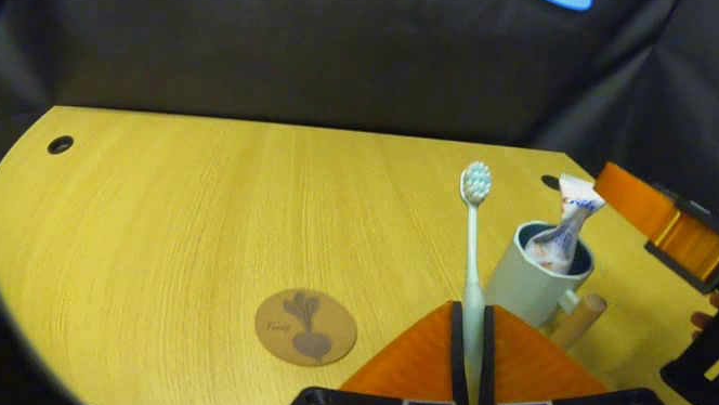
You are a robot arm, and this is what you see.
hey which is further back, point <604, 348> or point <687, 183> point <687, 183>
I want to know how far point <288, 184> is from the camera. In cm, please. ~43.4cm
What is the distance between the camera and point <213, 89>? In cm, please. ~49.5cm
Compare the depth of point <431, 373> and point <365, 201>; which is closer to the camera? point <431, 373>
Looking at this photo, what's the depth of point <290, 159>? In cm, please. ~48.0cm
